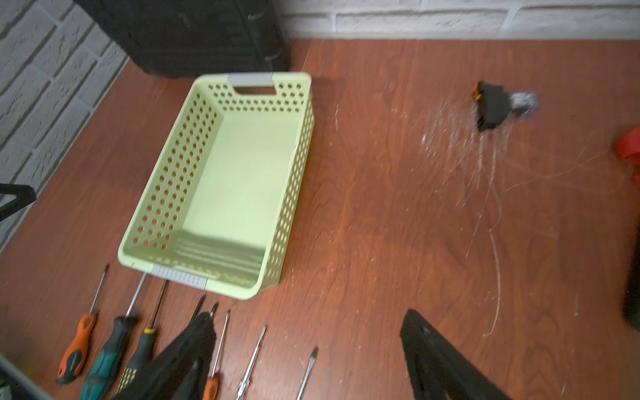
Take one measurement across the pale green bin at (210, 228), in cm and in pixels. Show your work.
Actual size ≈ 29.9 cm
Opposite edges: (193, 285), (248, 73)
Apparent size = √((248 - 193)² + (285 - 73)²) = 219 px
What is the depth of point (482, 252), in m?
0.277
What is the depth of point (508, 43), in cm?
37.4
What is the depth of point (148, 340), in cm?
32.1
